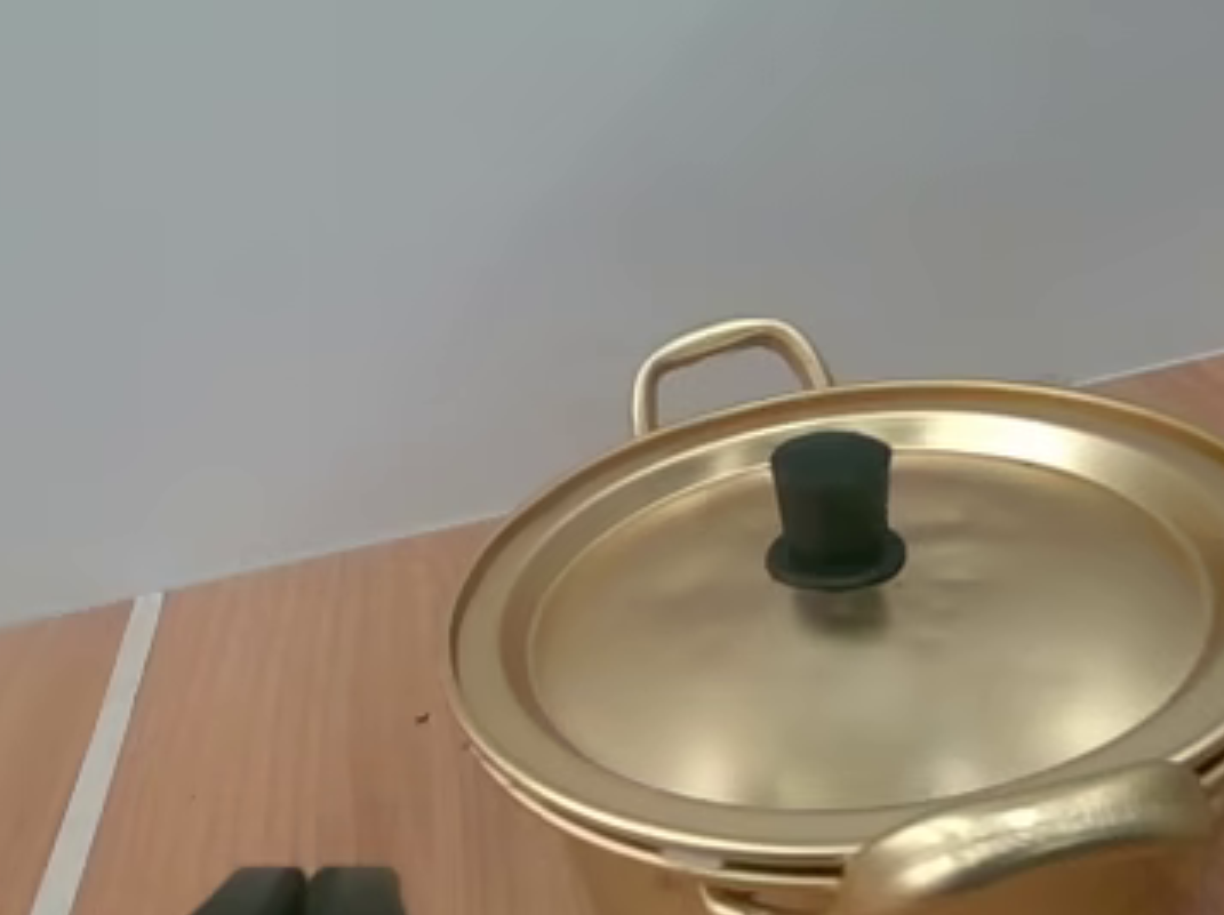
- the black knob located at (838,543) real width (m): 0.020
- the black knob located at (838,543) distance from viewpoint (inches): 10.4
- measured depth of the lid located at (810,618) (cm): 25.9
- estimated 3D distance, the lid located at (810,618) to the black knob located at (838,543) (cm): 1.7
